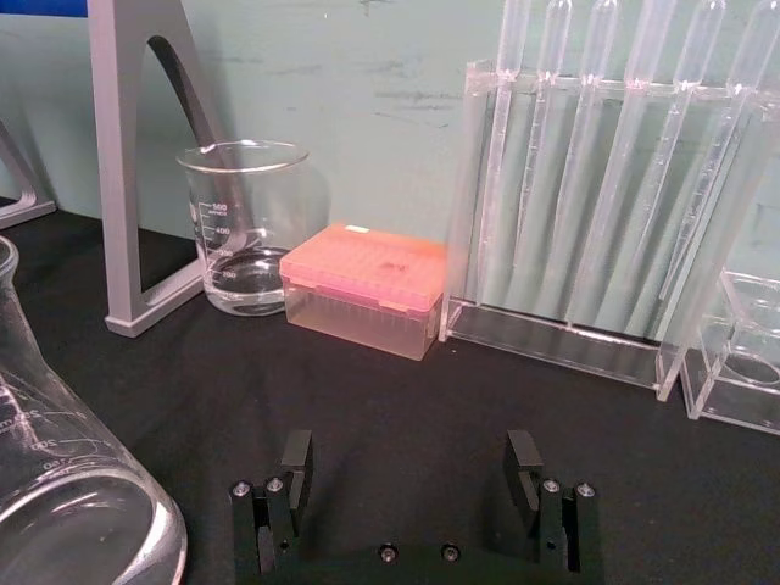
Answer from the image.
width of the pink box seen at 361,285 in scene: 11.8 centimetres
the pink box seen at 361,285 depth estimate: 32.9 centimetres
